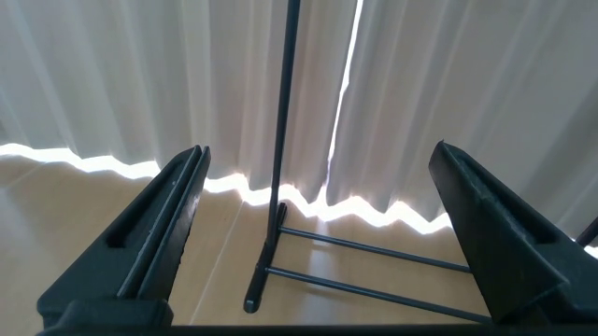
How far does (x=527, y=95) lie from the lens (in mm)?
800

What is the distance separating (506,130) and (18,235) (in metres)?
1.491

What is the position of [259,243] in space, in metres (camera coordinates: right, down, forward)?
(-0.113, 0.247, 0.990)

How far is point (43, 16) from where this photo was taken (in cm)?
88.9

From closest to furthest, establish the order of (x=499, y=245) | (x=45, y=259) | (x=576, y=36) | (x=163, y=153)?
1. (x=499, y=245)
2. (x=576, y=36)
3. (x=45, y=259)
4. (x=163, y=153)

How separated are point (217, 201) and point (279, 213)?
24.3 cm

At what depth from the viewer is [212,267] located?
907mm

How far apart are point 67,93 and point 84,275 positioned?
3.935 ft

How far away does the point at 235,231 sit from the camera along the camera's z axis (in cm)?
102.1

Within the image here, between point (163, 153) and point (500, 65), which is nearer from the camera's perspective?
point (500, 65)

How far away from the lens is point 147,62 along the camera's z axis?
92.6 centimetres

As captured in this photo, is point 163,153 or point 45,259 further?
point 163,153

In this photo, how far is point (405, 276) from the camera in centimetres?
93.5

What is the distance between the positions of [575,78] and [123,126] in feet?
4.449

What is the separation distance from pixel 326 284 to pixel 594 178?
0.866 m

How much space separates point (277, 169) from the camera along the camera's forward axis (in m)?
0.773

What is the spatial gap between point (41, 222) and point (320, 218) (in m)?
0.919

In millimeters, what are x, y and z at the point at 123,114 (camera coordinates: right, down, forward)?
(-589, -182, 1058)

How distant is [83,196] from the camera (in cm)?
108.7

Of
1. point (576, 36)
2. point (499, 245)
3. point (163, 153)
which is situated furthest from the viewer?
point (163, 153)

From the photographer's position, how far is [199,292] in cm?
84.0

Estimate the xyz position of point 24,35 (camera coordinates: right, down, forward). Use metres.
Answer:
(-0.824, -0.401, 0.940)

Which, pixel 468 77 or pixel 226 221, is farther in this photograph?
pixel 226 221
